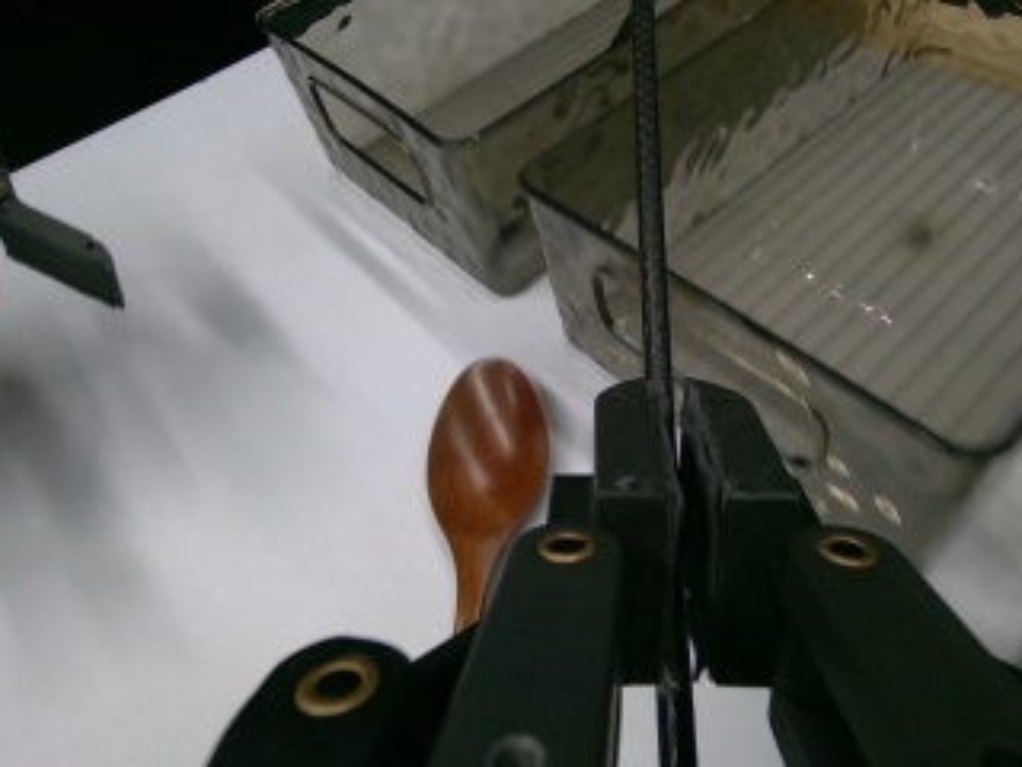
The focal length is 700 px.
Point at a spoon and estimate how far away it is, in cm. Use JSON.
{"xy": [490, 439], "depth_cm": 22.8}
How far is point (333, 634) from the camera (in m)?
0.215
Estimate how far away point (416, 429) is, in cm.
25.6
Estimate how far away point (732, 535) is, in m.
0.072
